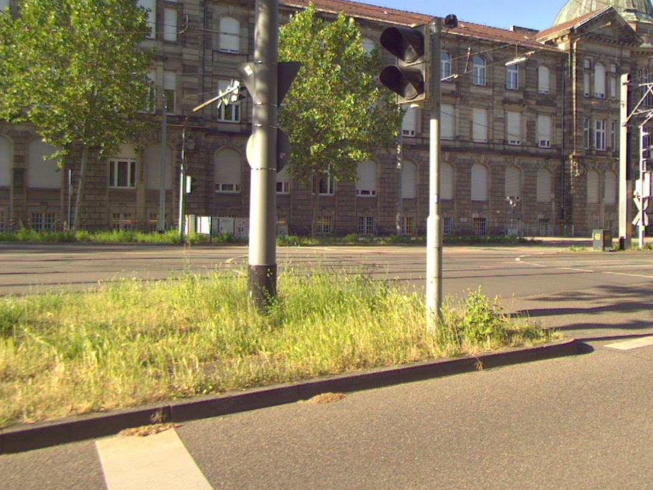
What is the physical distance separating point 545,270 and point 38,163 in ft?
101

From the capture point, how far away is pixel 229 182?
39.9m

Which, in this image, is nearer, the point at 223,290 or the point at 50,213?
the point at 223,290

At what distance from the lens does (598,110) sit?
5254 cm

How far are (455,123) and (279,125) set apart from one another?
41.7m

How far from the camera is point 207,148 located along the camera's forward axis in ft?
126

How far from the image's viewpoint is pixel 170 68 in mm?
36616

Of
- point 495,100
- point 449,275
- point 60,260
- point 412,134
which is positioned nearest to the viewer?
point 449,275

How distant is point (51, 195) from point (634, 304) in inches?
1308

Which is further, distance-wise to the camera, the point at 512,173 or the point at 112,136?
the point at 512,173

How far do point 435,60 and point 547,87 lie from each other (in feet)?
164

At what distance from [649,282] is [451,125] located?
36290 millimetres

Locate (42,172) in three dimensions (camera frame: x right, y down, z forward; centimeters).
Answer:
(-1674, -416, 3458)

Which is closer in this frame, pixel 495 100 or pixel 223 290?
pixel 223 290

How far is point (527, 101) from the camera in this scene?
49.9 metres

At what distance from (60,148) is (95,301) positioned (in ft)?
80.9

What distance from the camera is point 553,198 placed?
51539mm

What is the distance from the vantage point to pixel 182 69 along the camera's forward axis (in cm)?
3654

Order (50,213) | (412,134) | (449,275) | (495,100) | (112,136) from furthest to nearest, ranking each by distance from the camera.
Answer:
(495,100) > (412,134) > (50,213) > (112,136) > (449,275)

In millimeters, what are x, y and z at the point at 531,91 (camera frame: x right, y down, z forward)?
(17574, -12612, 50062)

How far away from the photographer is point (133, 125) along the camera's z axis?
31681mm

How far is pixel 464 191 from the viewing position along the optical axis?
47385mm

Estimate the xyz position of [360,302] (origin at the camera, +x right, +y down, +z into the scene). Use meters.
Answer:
(0.36, 0.57, 6.25)
